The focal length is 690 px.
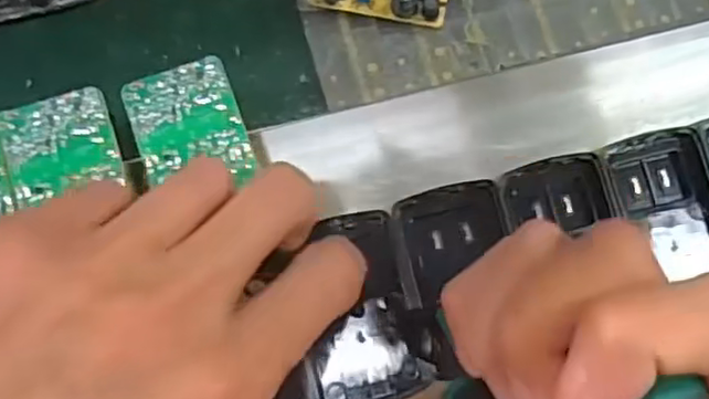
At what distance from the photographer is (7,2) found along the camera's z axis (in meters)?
0.352

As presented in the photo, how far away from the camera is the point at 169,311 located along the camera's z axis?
0.172 m

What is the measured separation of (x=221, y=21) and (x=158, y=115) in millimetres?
106

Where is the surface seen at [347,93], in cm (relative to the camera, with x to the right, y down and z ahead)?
(-0.2, -5.1, 33.1)

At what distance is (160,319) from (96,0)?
23.5cm

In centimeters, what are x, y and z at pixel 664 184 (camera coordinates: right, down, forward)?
(12.8, -0.6, 27.0)

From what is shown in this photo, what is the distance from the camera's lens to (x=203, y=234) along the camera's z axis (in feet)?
0.637

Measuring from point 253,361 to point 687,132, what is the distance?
19.1 cm

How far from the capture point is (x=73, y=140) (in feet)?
0.876

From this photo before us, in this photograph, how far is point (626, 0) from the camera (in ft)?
1.074

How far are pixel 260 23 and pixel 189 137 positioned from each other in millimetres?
113

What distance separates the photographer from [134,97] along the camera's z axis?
26.8 cm

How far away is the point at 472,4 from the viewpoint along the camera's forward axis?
1.097ft

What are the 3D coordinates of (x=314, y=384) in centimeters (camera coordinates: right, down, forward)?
(-1.3, 6.7, 26.3)

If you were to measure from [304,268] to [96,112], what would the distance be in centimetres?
11.6

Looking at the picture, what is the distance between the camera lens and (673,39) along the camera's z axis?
29.8 cm

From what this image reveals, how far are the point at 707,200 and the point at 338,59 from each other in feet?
0.588

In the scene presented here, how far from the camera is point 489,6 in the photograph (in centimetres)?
33.4
